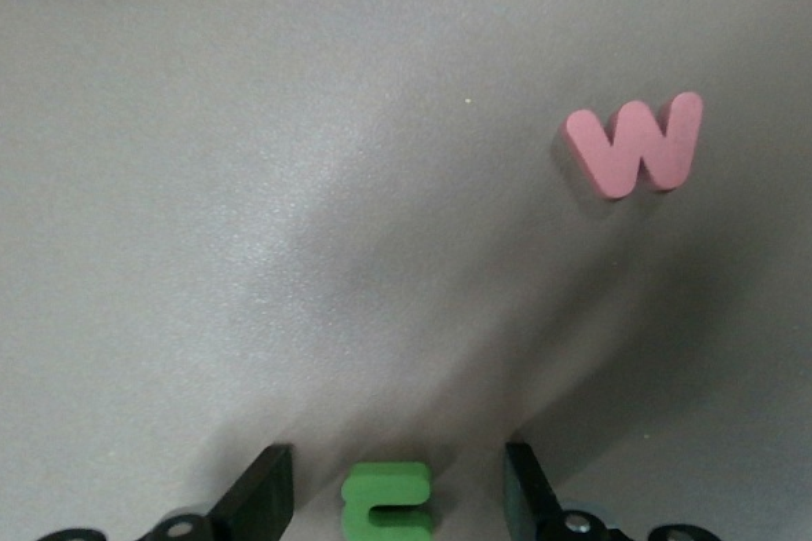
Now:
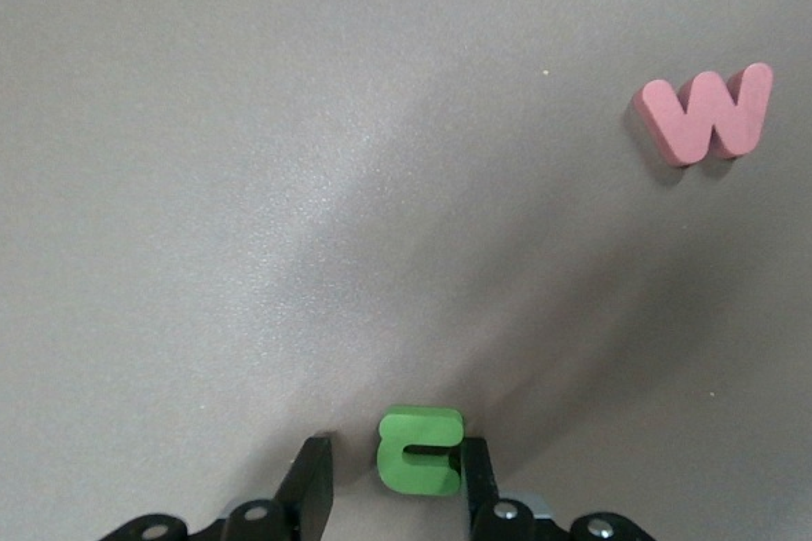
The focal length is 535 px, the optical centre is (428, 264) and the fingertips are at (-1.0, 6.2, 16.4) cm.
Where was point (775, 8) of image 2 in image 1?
[702, 36]
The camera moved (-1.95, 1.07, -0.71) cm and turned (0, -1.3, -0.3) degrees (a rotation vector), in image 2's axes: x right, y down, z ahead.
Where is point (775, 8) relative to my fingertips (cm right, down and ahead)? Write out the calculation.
Same point in image 1: (702, 36)
Lens distortion: small
Corrected for the turn = (702, 36) rotated by (0, 1.3, 0.3) degrees = (719, 35)
Disparity in x = 719 - 775 = -56 px
Pixels from centre = 719 - 428 = 291 px
Depth = (focal length * move right - pixels from centre * move ahead) / disparity = (535 * (-1.95) - 291 * (-0.71)) / (-56) = (-1043.25 - (-206.61)) / (-56) = -836.64 / (-56) = 14.9 cm
Right of the camera ~ 9.8 cm
Down from the camera ~ -7.2 cm
Offset = (right, down, depth) - fingertips = (9.8, -7.2, 14.9) - (-1.0, 6.2, 16.4) = (10.8, -13.4, -1.5) cm
Would the fingertips close on that exact spot? no
